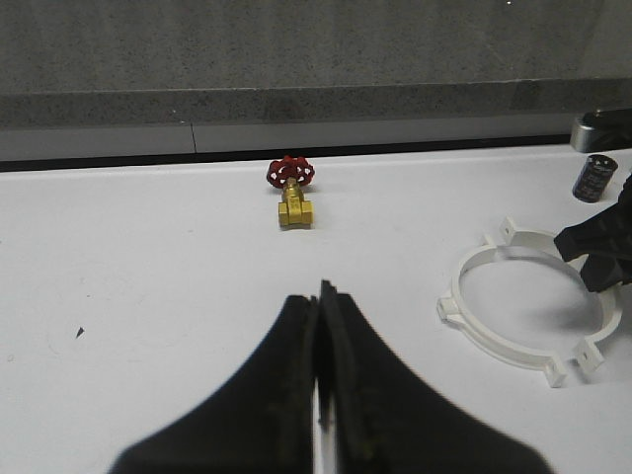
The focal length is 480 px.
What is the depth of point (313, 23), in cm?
64.8
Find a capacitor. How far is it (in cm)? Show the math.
Location: (599, 167)
Endpoints: (583, 200), (605, 156)
Apparent size = √((605 − 583)² + (200 − 156)²) = 49 px
True size ≈ 5.2 cm
Depth = focal length × true size / apparent size = 480 × 5.2 / 49 = 50.9 cm
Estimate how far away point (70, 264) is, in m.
0.45
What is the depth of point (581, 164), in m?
0.59
